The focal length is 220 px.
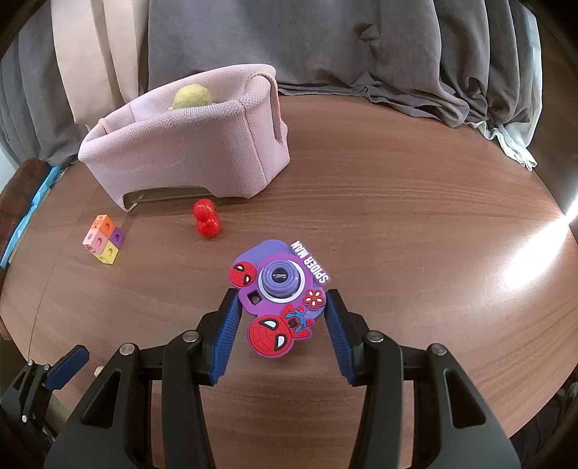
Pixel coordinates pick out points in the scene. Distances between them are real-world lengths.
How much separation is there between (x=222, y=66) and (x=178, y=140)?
0.360m

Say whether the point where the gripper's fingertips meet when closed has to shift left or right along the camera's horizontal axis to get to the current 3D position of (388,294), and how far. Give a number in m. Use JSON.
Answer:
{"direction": "right", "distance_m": 0.078}

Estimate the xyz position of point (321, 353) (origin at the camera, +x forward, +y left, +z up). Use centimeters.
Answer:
(13.0, -2.5, -7.9)

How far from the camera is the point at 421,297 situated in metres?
0.143

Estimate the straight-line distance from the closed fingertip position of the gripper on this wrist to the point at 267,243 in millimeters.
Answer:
33

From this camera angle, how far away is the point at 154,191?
248mm

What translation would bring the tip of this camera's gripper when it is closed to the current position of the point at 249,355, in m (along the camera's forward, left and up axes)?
(0.004, 0.024, -0.046)

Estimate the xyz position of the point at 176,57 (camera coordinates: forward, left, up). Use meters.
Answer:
(0.304, 0.219, 0.361)

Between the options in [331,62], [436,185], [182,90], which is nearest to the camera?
[182,90]

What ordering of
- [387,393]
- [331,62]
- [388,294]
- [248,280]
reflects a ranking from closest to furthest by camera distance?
[387,393] → [248,280] → [388,294] → [331,62]

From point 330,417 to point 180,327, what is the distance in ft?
0.415

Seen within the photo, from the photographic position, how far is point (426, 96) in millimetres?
300

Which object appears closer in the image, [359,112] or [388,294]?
[388,294]

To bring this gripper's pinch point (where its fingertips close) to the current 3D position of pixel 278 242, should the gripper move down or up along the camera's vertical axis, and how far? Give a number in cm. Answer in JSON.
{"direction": "up", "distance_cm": 3.1}

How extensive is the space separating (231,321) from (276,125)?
184 mm

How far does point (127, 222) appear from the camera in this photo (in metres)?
0.228

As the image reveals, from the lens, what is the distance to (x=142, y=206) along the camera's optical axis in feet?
0.797

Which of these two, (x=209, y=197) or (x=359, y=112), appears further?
(x=359, y=112)

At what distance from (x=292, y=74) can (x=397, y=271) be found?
451 mm

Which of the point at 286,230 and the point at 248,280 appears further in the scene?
the point at 286,230

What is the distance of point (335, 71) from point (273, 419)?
54.2cm

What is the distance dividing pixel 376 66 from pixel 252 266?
487 millimetres

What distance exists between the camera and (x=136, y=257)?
19.3 centimetres

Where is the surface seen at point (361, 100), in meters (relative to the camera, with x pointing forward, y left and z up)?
(0.392, -0.168, 0.287)

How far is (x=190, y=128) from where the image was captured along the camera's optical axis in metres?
0.144

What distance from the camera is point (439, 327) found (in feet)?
0.415

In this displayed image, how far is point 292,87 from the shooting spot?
0.422m
